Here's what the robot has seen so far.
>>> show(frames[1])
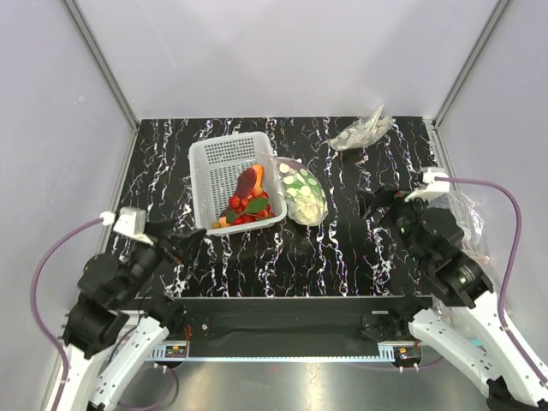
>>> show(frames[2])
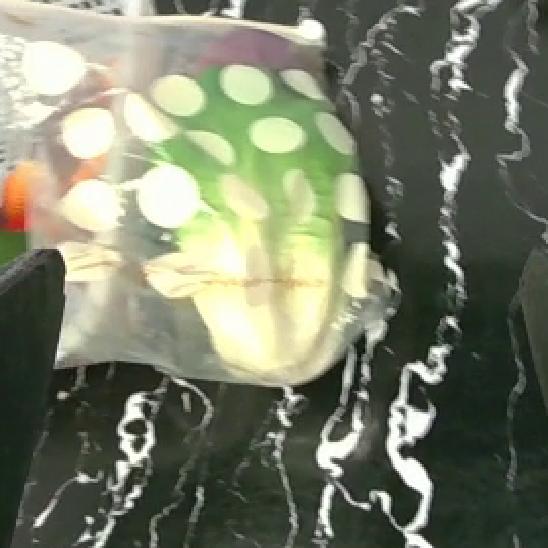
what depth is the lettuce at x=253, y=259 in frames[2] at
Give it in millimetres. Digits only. 388
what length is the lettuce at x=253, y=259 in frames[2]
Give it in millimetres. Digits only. 169
